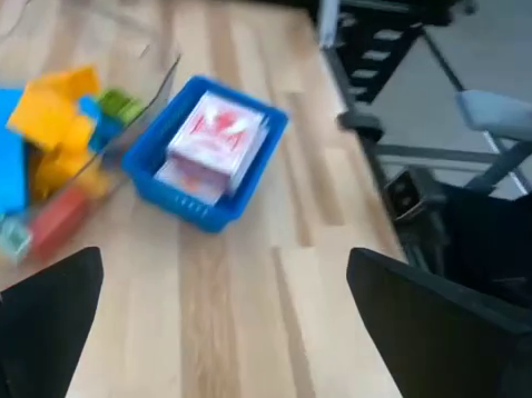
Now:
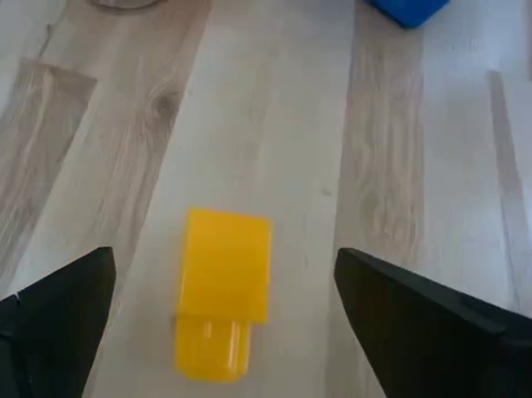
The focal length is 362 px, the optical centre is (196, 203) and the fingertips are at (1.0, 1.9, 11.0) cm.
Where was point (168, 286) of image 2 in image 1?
out of view
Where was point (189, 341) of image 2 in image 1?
out of view
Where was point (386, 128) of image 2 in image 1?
[208, 316]
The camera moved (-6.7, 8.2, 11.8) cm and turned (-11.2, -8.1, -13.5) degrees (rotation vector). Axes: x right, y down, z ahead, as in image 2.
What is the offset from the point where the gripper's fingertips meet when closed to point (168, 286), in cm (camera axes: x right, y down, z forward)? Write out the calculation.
Match in image 1: out of view, so can't triangulate
Depth by eye ≈ 15.3 cm
Right of the camera = (x - centre x) * depth / focal length = (168 - 196) * 15.3 / 362 = -1.2 cm
Down from the camera = (y - centre y) * depth / focal length = (286 - 203) * 15.3 / 362 = 3.5 cm
Offset = (right, down, depth) - fingertips = (-1.2, 3.5, 15.3) - (1.0, 1.9, 11.0) = (-2.2, 1.6, 4.3) cm
Is that point where the fingertips would close? no
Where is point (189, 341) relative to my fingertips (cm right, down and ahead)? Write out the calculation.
Match in image 1: out of view, so can't triangulate
Depth by eye ≈ 11.8 cm
Right of the camera = (x - centre x) * depth / focal length = (189 - 196) * 11.8 / 362 = -0.2 cm
Down from the camera = (y - centre y) * depth / focal length = (341 - 203) * 11.8 / 362 = 4.5 cm
Offset = (right, down, depth) - fingertips = (-0.2, 4.5, 11.8) - (1.0, 1.9, 11.0) = (-1.2, 2.6, 0.8) cm
Is that point where the fingertips would close? no
